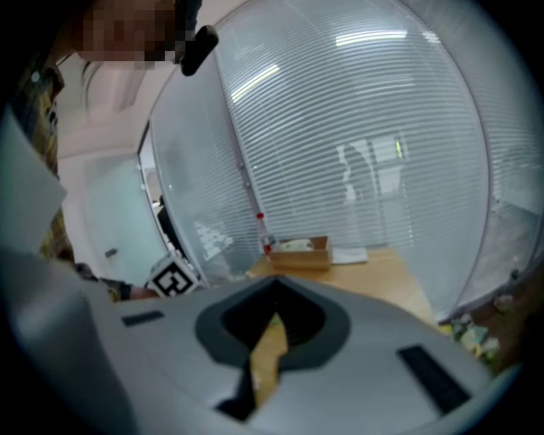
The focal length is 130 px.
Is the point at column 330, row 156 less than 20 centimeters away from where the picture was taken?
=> No.
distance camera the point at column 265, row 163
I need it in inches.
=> 21.2 inches.
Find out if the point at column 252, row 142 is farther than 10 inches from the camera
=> Yes.
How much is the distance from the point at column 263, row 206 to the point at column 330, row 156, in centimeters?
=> 35.5 centimeters.
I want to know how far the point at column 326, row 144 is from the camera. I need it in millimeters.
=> 407 millimeters.
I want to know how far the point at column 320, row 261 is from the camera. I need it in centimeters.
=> 40.0 centimeters.
